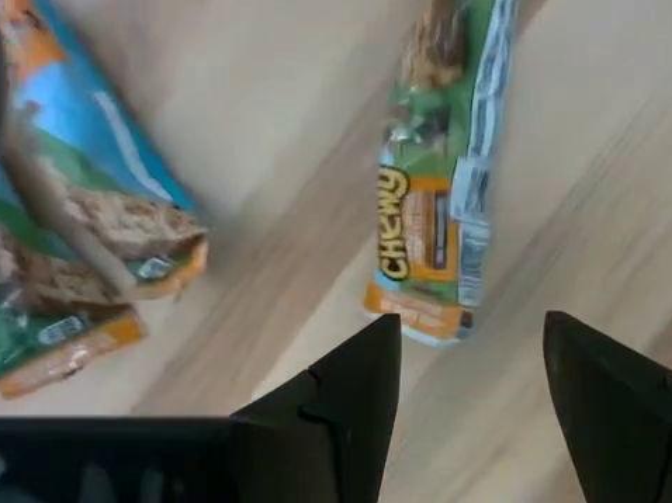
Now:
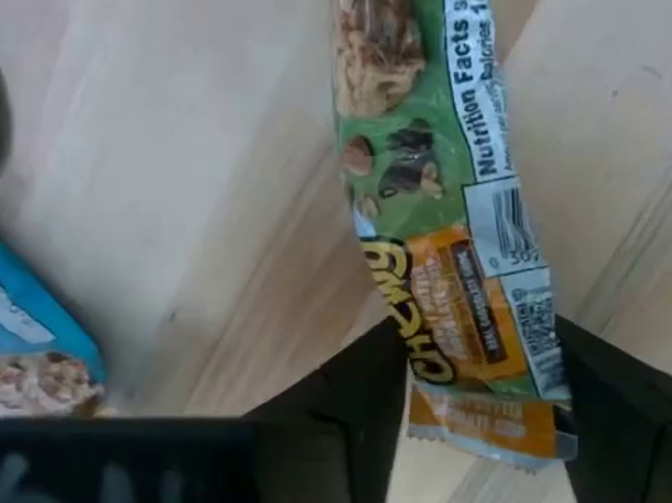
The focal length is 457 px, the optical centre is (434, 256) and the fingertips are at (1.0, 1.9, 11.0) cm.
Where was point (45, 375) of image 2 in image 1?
[170, 214]
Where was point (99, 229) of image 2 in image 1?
[210, 132]
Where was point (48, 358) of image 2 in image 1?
[172, 206]
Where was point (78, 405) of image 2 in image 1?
[188, 238]
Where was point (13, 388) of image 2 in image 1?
[149, 218]
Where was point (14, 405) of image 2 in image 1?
[148, 230]
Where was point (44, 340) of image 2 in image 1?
[167, 199]
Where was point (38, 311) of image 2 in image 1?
[164, 183]
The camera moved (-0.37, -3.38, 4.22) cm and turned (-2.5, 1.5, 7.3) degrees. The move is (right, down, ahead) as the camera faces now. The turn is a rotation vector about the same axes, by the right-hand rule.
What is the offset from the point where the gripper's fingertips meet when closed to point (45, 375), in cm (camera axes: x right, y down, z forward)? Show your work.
Match in image 1: (170, 214)
Lens distortion: small
Without the rotation = (170, 214) rotated by (2.5, -1.5, -7.3) degrees = (148, 228)
Shift in y = 228 - 375 = -147 px
Pixels from centre = 228 - 256 = -28 px
Depth = (focal length * move down - pixels from centre * move ahead) / shift = (457 * (-3.38) - (-28) * 4.22) / (-147) = (-1544.66 - (-118.16)) / (-147) = -1426.5 / (-147) = 9.7 cm
Right of the camera ≈ -8.4 cm
Down from the camera ≈ 2.6 cm
From the fingertips = (right, down, depth) - fingertips = (-8.4, 2.6, 9.7) - (1.0, 1.9, 11.0) = (-9.4, 0.7, -1.3) cm
Would closing now pinch that exact spot? no
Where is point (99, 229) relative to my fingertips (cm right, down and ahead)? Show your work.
Match in image 1: (210, 132)
Lens distortion: small
Without the rotation = (210, 132) rotated by (2.5, -1.5, -7.3) degrees = (177, 140)
Shift in y = 140 - 229 = -89 px
Pixels from centre = 140 - 256 = -116 px
Depth = (focal length * move down - pixels from centre * move ahead) / shift = (457 * (-3.38) - (-116) * 4.22) / (-89) = (-1544.66 - (-489.52)) / (-89) = -1055.14 / (-89) = 11.9 cm
Right of the camera ≈ -8.9 cm
Down from the camera ≈ -0.7 cm
From the fingertips = (right, down, depth) - fingertips = (-8.9, -0.7, 11.9) - (1.0, 1.9, 11.0) = (-9.9, -2.6, 0.9) cm
Would closing now pinch that exact spot? no
